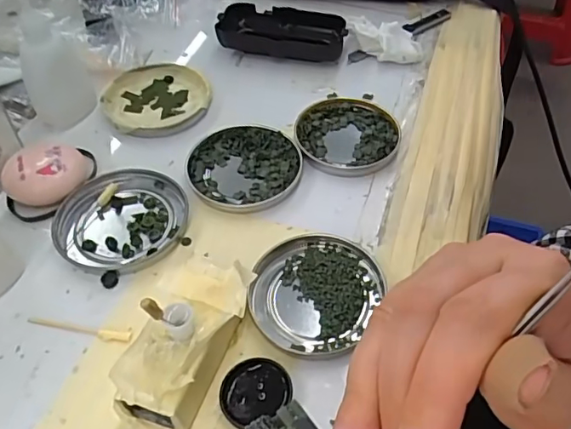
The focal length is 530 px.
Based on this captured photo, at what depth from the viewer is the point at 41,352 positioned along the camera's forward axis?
0.30 meters

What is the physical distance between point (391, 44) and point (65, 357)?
13.38 inches

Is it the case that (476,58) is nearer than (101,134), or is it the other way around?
(101,134)

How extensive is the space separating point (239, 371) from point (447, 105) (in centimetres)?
26.3

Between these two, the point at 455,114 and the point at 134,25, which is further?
the point at 134,25

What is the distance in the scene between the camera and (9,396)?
28.9 cm

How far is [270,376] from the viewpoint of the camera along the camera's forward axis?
0.932ft

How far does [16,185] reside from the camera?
0.36 meters

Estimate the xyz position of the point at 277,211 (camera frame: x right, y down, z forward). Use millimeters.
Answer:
(-4, -2, 357)

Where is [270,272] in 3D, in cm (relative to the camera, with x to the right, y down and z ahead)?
(-0.8, 3.6, 32.9)

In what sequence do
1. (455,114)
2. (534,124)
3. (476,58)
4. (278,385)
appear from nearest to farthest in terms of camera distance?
(278,385) < (455,114) < (476,58) < (534,124)

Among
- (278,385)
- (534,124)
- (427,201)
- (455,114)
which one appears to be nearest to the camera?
(278,385)

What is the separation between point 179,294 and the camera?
283 millimetres

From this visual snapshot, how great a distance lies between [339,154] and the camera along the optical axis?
0.39 metres

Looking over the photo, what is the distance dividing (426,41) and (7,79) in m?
0.35

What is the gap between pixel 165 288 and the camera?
0.942 ft

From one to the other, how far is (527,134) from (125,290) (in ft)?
4.96

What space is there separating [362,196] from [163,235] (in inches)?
5.30

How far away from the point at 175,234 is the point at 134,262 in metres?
0.03

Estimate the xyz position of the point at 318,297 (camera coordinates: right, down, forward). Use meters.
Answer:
(0.020, 0.049, 0.312)

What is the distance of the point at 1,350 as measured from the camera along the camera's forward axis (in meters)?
0.30

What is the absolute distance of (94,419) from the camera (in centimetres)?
27.7

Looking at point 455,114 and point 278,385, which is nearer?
point 278,385
